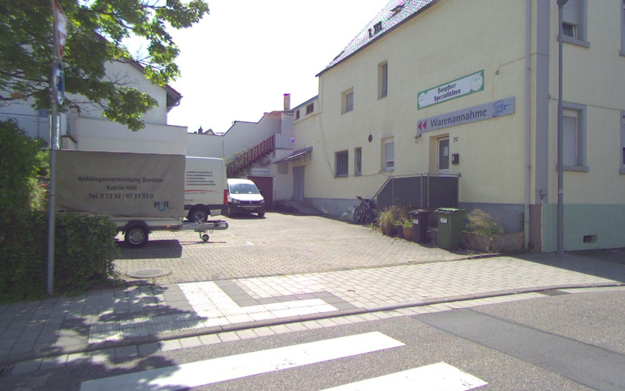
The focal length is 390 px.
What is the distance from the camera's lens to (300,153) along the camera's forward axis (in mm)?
24213

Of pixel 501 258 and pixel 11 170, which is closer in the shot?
pixel 11 170

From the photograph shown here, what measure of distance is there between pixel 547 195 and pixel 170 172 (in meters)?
10.0

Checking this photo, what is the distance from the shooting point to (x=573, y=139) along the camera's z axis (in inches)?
446

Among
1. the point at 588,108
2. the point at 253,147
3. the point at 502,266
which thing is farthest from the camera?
the point at 253,147

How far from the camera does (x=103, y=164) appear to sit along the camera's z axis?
374 inches

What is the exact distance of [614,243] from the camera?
11889mm

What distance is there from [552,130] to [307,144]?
14.4m

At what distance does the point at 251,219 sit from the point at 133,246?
25.6 ft

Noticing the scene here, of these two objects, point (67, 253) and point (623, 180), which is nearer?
point (67, 253)

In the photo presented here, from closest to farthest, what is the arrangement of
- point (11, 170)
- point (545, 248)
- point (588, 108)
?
1. point (11, 170)
2. point (545, 248)
3. point (588, 108)

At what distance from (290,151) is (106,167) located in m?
16.8

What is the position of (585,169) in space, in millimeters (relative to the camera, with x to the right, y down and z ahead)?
(7864, -714, 11568)

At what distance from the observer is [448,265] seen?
330 inches

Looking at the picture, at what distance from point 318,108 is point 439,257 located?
14223mm

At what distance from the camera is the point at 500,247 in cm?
1029

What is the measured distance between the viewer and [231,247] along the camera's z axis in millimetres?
10007

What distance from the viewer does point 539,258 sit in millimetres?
9342

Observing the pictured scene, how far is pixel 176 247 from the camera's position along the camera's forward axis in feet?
32.5

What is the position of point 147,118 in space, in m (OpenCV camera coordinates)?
(-8.98, -4.00, 20.88)

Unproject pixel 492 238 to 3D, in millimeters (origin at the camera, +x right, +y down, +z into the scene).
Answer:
(4567, 1055, 10171)

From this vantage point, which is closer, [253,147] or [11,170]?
[11,170]

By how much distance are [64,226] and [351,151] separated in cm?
1424
